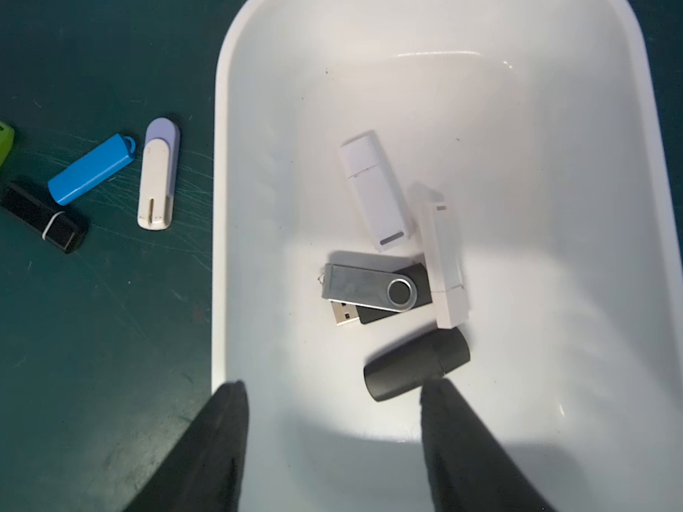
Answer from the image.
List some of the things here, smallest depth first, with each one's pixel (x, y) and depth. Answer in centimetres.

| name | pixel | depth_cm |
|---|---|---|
| white USB stick | [450, 303] | 19.1 |
| white USB stick | [368, 178] | 20.9 |
| white USB stick | [160, 152] | 21.9 |
| blue USB stick | [117, 152] | 22.3 |

